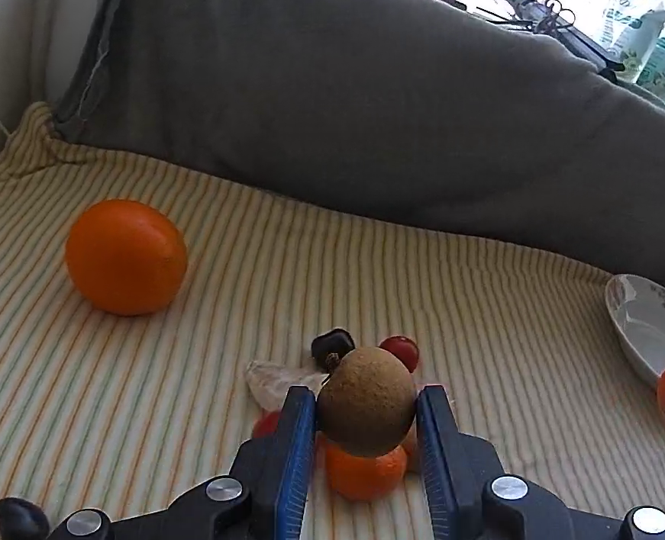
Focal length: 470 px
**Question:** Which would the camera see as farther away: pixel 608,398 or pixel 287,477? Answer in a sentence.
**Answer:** Depth comparison of pixel 608,398 and pixel 287,477: the farther is pixel 608,398.

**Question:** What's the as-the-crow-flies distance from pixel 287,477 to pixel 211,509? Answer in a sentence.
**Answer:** The distance of pixel 287,477 from pixel 211,509 is about 16 mm.

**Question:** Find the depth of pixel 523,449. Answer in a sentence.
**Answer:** The estimated depth of pixel 523,449 from the camera is 243 mm.

